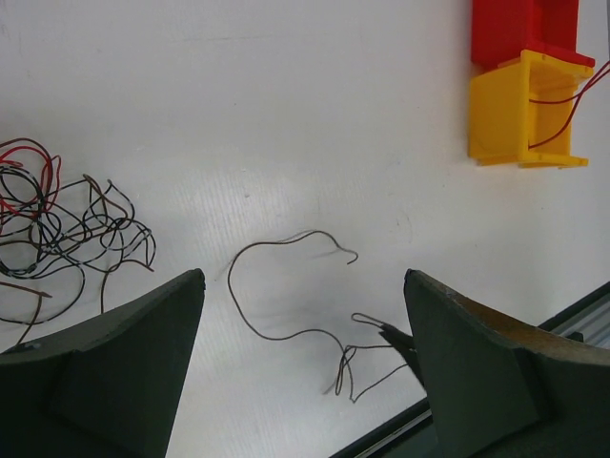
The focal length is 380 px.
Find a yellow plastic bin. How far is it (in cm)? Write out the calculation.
Position in the image: (507, 123)
Edges: (527, 166), (533, 52)
Span in pixels = sqrt((533 - 527)^2 + (166 - 52)^2) = 114 px
Actual span ≈ 12.4 cm
Depth = focal length * actual span / span in pixels = 380 * 12.4 / 114 = 41.3 cm
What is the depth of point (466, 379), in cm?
9.1
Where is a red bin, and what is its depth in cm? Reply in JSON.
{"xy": [509, 28], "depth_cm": 41.8}
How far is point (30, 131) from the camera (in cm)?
26.7
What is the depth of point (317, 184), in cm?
38.1
